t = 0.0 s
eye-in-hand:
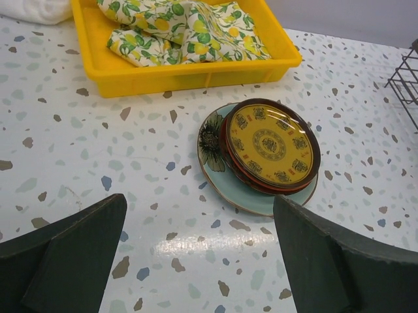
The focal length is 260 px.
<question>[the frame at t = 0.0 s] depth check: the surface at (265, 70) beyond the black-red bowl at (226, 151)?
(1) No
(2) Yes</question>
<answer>(2) Yes</answer>
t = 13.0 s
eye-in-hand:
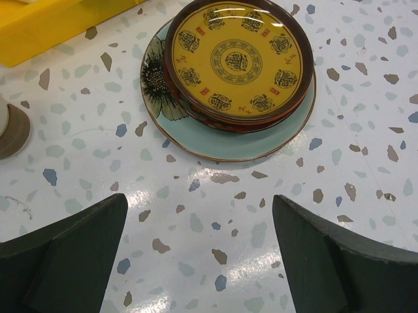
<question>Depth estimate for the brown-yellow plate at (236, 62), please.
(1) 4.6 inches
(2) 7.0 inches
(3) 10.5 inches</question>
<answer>(3) 10.5 inches</answer>
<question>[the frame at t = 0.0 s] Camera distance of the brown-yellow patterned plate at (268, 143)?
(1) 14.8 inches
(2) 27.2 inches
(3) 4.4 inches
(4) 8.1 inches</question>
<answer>(1) 14.8 inches</answer>
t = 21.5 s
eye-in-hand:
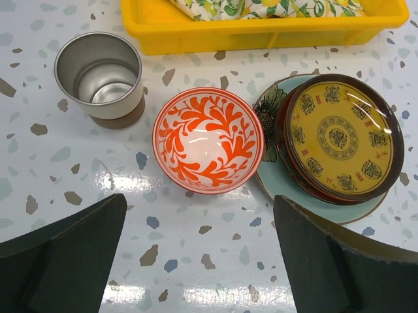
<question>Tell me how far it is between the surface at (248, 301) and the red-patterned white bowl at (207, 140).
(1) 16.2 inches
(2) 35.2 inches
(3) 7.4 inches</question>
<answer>(3) 7.4 inches</answer>
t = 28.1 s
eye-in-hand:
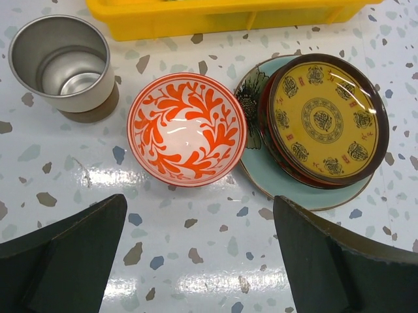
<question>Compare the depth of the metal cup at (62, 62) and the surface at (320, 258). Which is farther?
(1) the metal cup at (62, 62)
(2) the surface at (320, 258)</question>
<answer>(1) the metal cup at (62, 62)</answer>
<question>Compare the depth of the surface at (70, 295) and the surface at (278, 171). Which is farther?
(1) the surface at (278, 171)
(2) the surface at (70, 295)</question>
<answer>(1) the surface at (278, 171)</answer>
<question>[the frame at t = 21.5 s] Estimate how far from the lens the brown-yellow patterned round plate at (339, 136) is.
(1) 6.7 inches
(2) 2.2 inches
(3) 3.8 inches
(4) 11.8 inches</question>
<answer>(4) 11.8 inches</answer>
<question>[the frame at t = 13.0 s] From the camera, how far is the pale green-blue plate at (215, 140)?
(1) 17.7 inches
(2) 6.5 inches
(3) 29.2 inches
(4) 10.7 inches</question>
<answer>(4) 10.7 inches</answer>
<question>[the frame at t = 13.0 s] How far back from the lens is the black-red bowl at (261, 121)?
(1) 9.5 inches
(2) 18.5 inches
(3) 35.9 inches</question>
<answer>(1) 9.5 inches</answer>
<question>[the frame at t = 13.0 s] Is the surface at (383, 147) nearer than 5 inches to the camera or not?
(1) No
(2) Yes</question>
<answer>(1) No</answer>
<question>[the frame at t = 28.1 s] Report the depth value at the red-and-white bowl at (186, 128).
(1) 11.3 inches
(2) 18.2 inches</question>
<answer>(1) 11.3 inches</answer>
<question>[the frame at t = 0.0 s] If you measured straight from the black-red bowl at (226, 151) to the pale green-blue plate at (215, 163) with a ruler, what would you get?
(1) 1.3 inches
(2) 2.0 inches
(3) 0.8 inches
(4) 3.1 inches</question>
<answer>(1) 1.3 inches</answer>
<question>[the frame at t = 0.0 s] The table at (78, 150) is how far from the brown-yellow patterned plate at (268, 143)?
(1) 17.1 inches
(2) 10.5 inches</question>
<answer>(2) 10.5 inches</answer>
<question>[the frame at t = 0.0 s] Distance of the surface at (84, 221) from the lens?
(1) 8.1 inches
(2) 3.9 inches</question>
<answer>(2) 3.9 inches</answer>
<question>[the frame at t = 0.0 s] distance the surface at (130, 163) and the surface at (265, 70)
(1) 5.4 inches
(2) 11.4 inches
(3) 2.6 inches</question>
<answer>(2) 11.4 inches</answer>
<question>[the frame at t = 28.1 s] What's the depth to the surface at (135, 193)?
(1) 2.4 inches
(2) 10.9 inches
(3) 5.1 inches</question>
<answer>(2) 10.9 inches</answer>
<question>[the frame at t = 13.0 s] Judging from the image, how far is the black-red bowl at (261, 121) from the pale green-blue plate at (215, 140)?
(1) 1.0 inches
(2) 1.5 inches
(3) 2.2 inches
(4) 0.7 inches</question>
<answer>(3) 2.2 inches</answer>
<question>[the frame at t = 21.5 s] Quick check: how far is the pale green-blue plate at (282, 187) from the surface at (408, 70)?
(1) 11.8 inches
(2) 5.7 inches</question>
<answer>(1) 11.8 inches</answer>
